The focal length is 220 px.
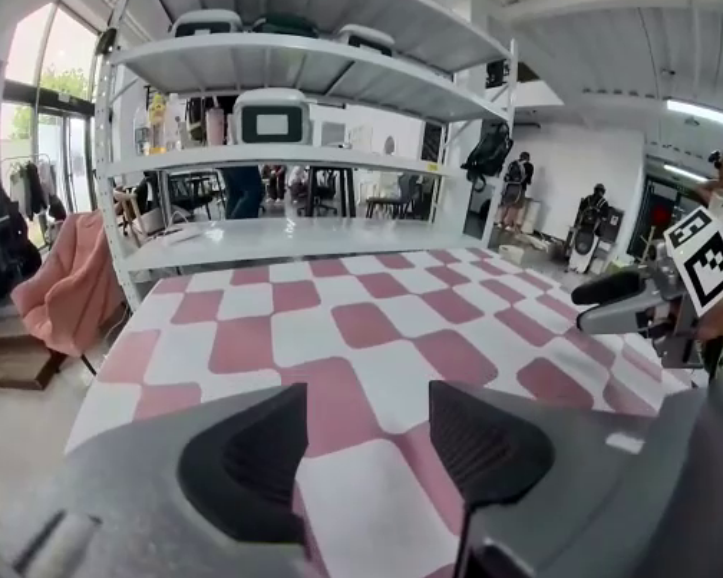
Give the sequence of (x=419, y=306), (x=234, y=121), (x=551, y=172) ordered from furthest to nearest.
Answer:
(x=551, y=172) > (x=234, y=121) > (x=419, y=306)

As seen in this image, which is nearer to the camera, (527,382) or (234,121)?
(527,382)

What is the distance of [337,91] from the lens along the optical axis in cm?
100.0

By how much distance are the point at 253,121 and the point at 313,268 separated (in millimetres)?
732

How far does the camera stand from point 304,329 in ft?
0.814

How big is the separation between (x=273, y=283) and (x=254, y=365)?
0.556ft

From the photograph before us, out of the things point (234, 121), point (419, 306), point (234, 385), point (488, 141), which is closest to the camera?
point (234, 385)

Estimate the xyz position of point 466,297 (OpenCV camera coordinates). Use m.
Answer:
(0.173, 0.015, 0.333)

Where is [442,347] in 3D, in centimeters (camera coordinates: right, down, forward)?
(9.1, 6.7, 23.2)

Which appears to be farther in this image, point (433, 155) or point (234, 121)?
point (433, 155)

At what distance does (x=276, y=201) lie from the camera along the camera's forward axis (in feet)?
16.236

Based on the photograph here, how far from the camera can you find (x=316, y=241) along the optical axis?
3.142 ft

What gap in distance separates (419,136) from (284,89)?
355.4cm

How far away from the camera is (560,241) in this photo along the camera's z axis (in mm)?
3309

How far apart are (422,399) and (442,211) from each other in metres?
1.867

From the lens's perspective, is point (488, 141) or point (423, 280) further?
point (488, 141)

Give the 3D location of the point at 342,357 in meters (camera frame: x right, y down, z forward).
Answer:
(-0.020, 0.069, 0.213)

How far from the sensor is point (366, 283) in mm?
357

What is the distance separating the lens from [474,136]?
1.398 m

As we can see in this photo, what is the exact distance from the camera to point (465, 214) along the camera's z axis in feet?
5.783

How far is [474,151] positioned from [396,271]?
1228mm

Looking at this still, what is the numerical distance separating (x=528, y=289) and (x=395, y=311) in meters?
0.310

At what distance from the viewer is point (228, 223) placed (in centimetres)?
114.5
